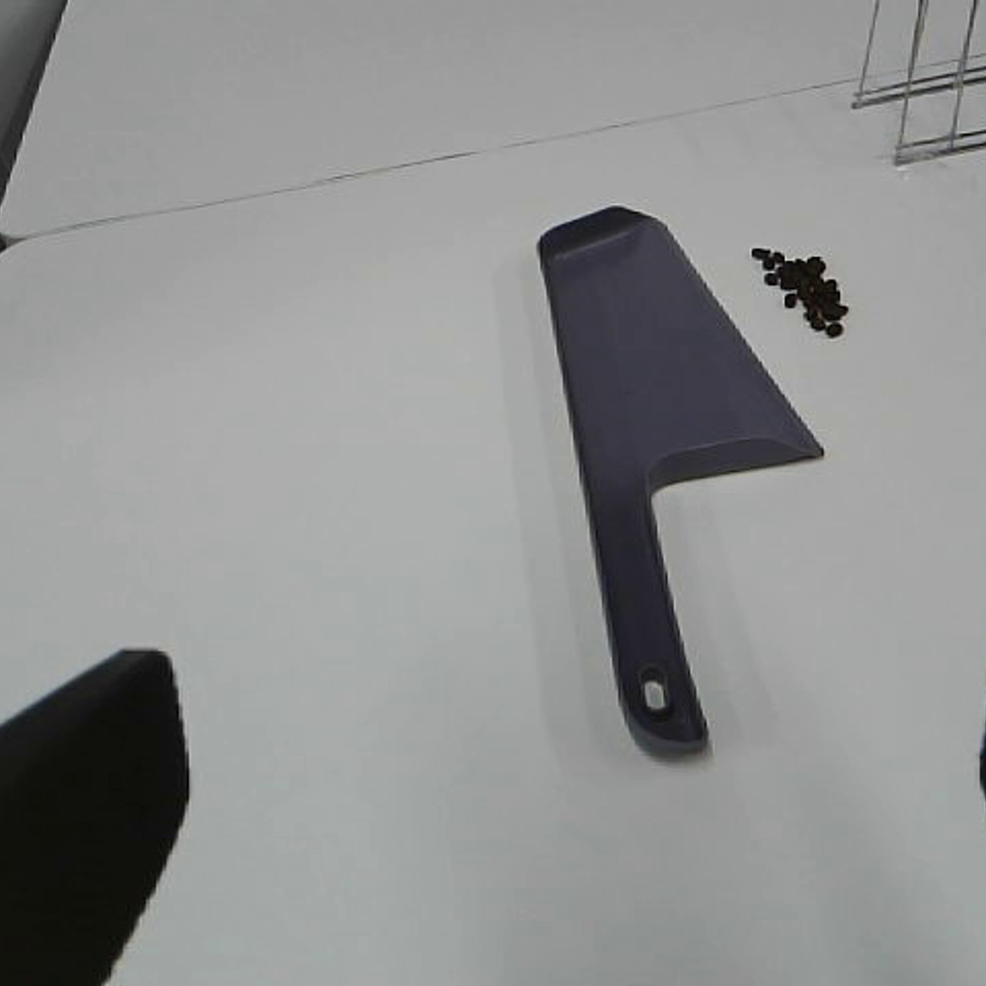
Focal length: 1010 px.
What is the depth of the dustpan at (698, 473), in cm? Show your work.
Physical size: about 11.9 cm
Opposite edges: (584, 494), (822, 451)
Size in pixels = sqrt((822 - 584)^2 + (494 - 451)^2) = 242 px
Depth = focal length * physical size / size in pixels = 1010 * 11.9 / 242 = 49.7 cm
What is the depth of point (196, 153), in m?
0.728
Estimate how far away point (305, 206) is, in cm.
67.4
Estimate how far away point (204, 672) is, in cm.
44.2
